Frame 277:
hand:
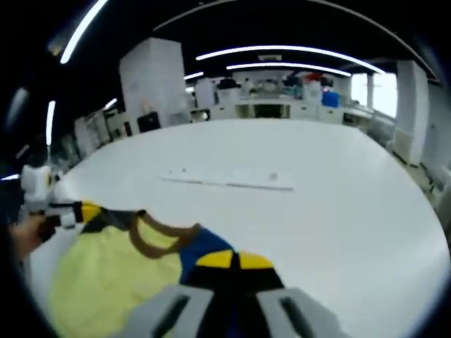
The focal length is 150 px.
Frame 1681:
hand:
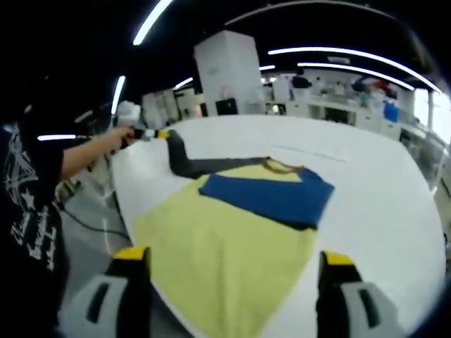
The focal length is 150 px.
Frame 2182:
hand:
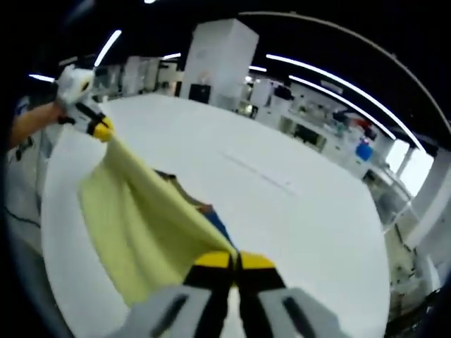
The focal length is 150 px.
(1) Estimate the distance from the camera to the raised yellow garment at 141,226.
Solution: 158 mm.
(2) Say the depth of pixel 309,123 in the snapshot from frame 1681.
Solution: 785 mm.
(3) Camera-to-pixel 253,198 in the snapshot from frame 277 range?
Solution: 236 mm.
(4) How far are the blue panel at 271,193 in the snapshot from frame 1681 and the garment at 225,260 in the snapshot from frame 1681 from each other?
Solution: 176 mm.
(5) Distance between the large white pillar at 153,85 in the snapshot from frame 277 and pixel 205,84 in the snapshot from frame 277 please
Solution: 979 mm.
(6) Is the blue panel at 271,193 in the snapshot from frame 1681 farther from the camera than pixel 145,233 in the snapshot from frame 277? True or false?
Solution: True.
